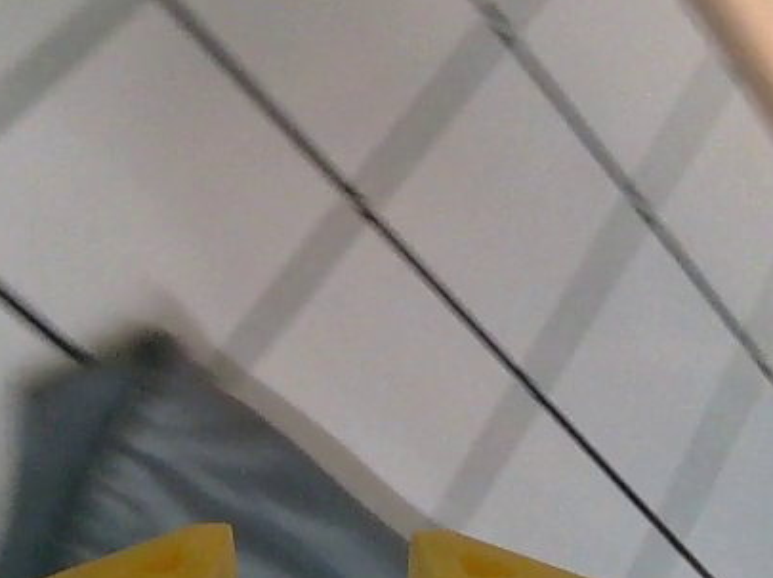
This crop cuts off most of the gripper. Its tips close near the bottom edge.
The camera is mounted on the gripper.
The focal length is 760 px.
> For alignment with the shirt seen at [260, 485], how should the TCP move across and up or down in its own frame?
left by 1.8 cm, down by 8.7 cm
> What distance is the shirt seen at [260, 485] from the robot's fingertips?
14.4 cm
